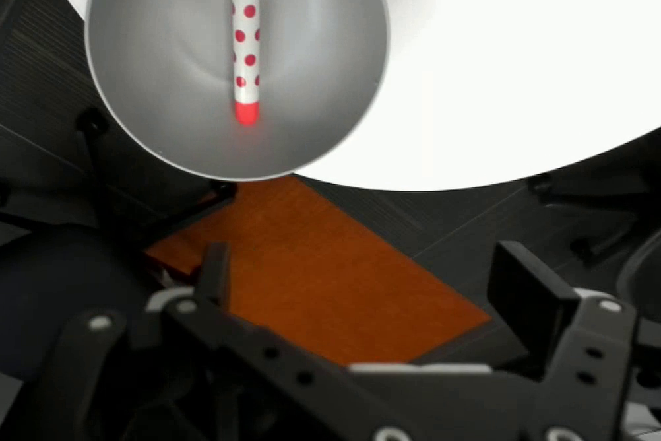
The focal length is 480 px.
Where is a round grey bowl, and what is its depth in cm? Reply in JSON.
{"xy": [159, 6], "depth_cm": 30.9}
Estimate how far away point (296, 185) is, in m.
1.35
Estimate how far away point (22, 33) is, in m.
1.06
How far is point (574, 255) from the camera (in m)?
1.65
